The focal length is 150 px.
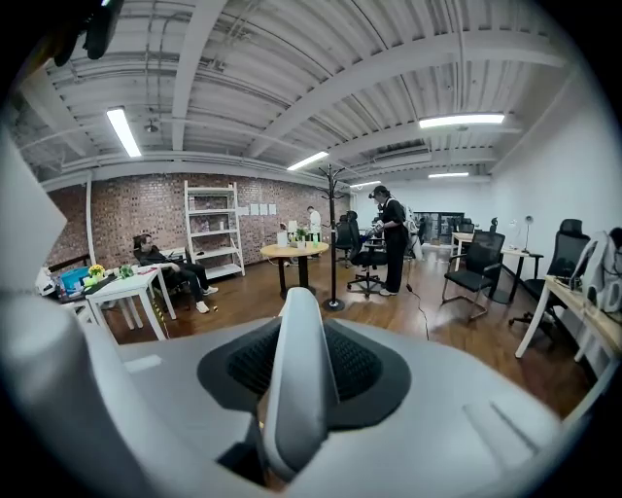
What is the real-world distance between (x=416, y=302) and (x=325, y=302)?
126.9 centimetres

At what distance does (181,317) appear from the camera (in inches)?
58.48

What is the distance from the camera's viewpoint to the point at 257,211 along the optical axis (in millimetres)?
3820

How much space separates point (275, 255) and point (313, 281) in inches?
48.99

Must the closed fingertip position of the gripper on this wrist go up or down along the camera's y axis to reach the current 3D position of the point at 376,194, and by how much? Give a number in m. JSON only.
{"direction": "up", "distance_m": 0.786}

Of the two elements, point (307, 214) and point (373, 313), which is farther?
point (307, 214)

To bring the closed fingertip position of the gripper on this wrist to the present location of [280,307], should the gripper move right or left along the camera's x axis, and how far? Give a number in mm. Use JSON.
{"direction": "left", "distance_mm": 358}

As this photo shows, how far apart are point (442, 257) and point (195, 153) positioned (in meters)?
6.632

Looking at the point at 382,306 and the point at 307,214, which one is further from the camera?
the point at 307,214

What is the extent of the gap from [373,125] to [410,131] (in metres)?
0.738

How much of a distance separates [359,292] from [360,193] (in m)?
4.837

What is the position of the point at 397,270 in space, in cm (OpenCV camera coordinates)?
(125.1, 35.6, 185.4)

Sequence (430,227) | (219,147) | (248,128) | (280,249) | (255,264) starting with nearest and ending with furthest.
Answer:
(280,249) → (248,128) → (219,147) → (255,264) → (430,227)

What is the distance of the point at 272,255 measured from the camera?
1718mm

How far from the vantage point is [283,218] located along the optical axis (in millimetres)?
4441

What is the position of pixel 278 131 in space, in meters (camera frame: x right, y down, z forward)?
(-0.504, -1.976, 2.158)

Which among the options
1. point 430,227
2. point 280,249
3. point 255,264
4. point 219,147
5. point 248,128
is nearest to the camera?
point 280,249

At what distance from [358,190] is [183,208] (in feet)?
19.649

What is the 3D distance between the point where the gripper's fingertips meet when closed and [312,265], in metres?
3.642

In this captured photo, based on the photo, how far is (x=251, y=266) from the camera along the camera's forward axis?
378.6 centimetres

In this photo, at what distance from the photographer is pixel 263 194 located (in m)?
3.909

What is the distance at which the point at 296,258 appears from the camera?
4.012m

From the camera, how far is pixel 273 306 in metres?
1.892

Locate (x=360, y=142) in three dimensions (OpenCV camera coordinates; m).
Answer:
(1.162, -2.277, 2.759)

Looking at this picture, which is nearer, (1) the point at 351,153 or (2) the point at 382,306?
(2) the point at 382,306

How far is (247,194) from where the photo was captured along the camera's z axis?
3.574 metres

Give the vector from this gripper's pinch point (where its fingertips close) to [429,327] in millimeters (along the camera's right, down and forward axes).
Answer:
(1303, 820, 1074)
